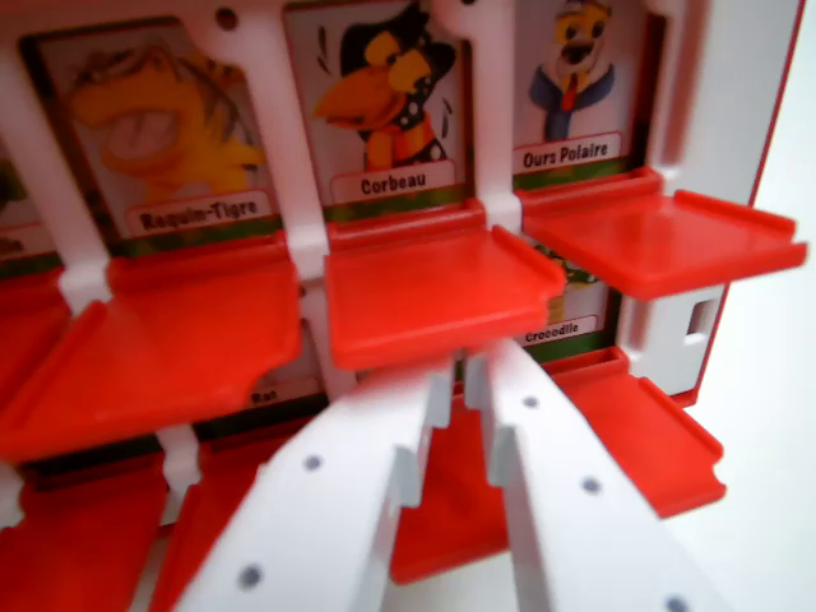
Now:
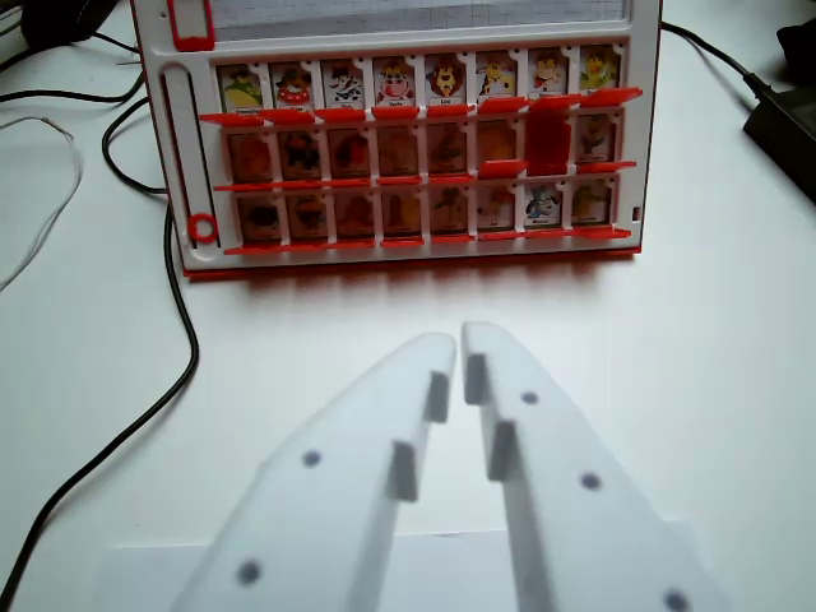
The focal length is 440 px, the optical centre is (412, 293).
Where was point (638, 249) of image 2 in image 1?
[691, 397]
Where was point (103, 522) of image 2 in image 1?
out of view
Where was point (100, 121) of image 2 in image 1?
out of view
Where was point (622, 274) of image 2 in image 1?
hidden
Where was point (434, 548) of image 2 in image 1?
out of view
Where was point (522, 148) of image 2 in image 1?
[289, 148]
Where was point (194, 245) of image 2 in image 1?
out of view
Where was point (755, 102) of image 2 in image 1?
out of view
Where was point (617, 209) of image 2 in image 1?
[649, 315]
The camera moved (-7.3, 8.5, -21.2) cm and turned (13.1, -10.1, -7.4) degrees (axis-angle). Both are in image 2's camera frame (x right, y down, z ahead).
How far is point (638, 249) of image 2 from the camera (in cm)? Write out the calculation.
Same point in image 1: (691, 397)
Lens distortion: small
With the camera's turn undone = (691, 397) rotated by (-13.1, 10.1, 7.4) degrees = (826, 590)
Disparity in y = 590 − 249 = 341 px
Pixels from centre = 590 − 293 = 297 px
Depth = (focal length × move down − pixels from centre × move ahead) / disparity = (440 × 8.5 − 297 × (-21.2)) / 341 = (3740 − (-6296.4)) / 341 = 10036.4 / 341 = 29.4 cm
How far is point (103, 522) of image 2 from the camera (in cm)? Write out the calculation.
Same point in image 1: out of view, so can't triangulate
Depth ≈ 22.4 cm
